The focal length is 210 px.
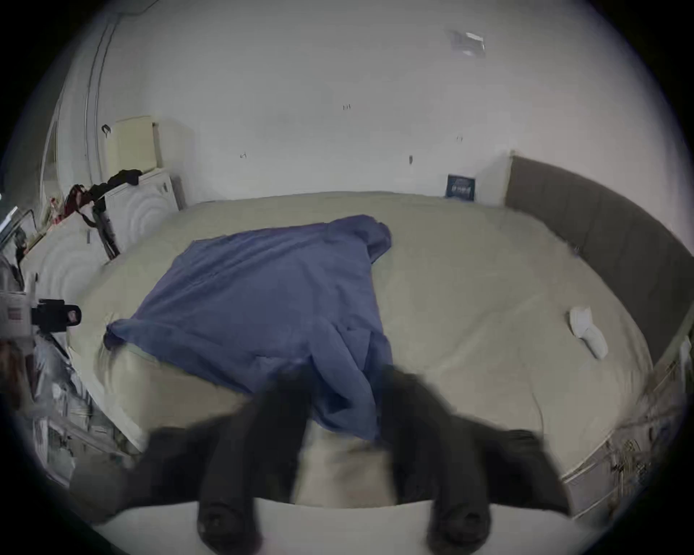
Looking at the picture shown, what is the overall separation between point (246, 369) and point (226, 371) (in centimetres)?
3.4

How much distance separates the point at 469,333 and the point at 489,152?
46.93 inches

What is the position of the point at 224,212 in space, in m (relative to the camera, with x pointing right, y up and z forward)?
(-0.605, 0.322, 0.864)

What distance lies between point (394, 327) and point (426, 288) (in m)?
0.12

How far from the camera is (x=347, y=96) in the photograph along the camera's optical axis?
0.81 meters

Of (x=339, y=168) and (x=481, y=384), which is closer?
(x=481, y=384)

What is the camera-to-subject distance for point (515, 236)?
56.8cm

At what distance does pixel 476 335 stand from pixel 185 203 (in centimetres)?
189.9

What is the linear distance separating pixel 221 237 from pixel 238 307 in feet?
1.15

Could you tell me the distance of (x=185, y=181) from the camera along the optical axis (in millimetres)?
1121

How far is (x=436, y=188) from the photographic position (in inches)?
41.47

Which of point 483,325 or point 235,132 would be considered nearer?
point 483,325

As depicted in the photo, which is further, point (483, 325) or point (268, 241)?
point (268, 241)

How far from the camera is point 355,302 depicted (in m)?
0.33

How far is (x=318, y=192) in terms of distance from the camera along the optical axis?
1072 millimetres

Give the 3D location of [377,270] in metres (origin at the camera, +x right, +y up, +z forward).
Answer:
(0.065, 0.015, 0.434)

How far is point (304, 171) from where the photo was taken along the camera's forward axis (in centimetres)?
107.2

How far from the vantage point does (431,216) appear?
709mm

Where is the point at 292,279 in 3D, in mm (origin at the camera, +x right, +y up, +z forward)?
(-108, -3, 394)

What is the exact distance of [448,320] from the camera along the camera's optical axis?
0.32 meters

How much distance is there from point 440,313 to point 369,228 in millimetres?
279

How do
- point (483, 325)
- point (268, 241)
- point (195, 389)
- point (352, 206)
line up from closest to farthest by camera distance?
point (195, 389) → point (483, 325) → point (268, 241) → point (352, 206)

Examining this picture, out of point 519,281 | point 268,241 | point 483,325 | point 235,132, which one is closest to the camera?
point 483,325
